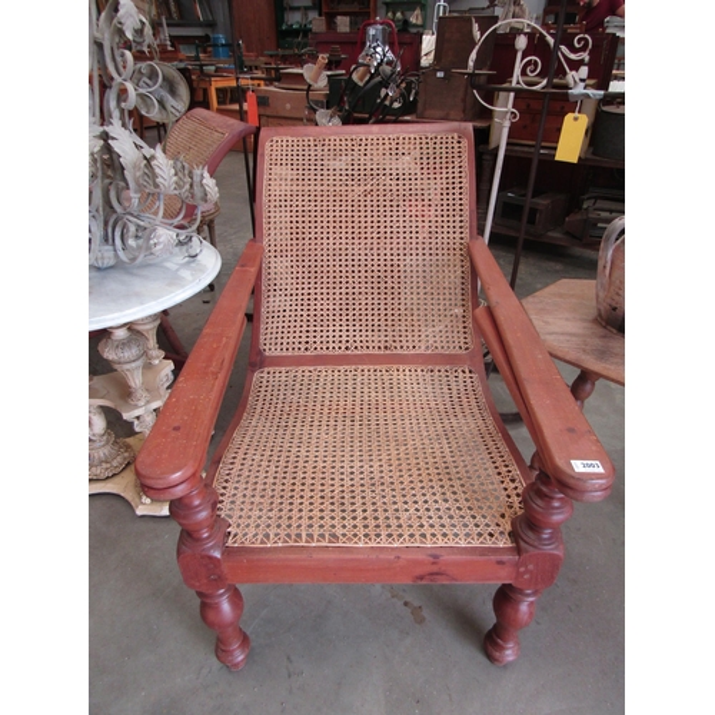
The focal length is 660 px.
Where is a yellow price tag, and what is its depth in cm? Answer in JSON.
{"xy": [571, 137], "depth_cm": 151.8}
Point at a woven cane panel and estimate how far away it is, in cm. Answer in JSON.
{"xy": [366, 461], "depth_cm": 127.0}
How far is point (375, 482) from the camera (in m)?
1.217
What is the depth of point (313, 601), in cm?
145.3
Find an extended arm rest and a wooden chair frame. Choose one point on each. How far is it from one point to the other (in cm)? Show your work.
Extended arm rest: at (198, 391), depth: about 109.0 cm
Wooden chair frame: at (372, 565), depth: about 110.9 cm
Gap across the image: about 41.3 cm
Depth gap = 110.9 - 109.0 = 1.9 cm
Total distance = sqrt(gap across the image^2 + depth gap^2) = sqrt(41.3^2 + 1.9^2) = 41.3 cm
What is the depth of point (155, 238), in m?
1.417
